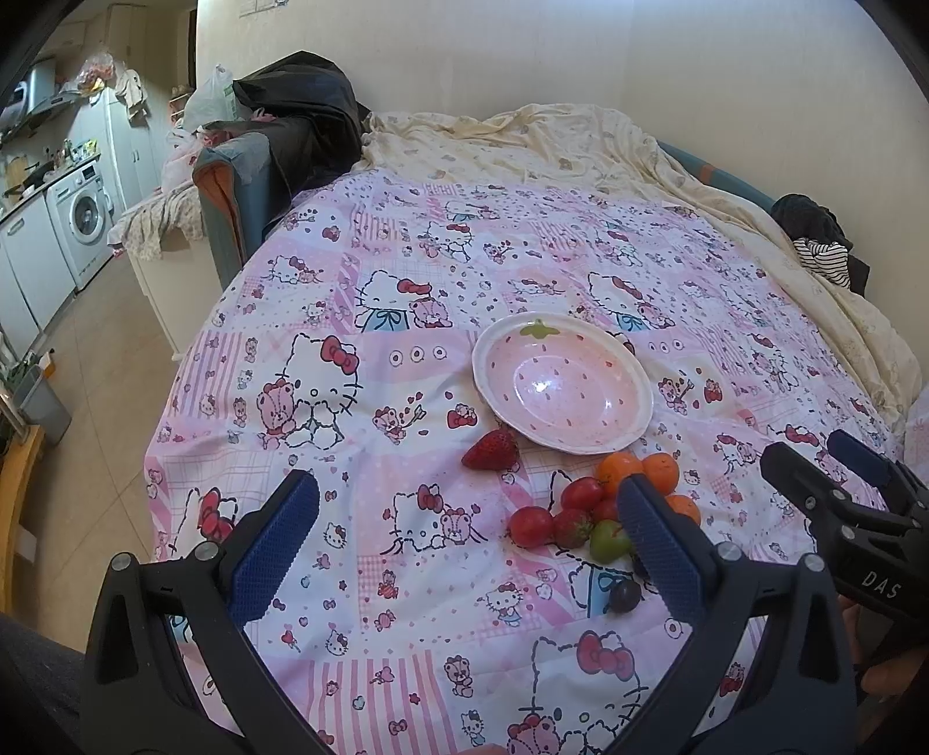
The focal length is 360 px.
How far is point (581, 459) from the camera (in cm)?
30.9
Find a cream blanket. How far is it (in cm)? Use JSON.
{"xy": [575, 145], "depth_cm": 120.2}
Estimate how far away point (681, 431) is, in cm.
32.6
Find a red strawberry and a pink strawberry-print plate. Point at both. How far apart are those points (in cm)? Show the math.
Red strawberry: pixel (494, 452), depth ≈ 28.3 cm
Pink strawberry-print plate: pixel (553, 376), depth ≈ 39.1 cm
Gap across the image ≈ 9.5 cm
Depth gap = 39.1 - 28.3 = 10.8 cm
Straight-line distance = sqrt(gap across the image^2 + depth gap^2) = sqrt(9.5^2 + 10.8^2) = 14.4 cm
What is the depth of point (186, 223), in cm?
52.6
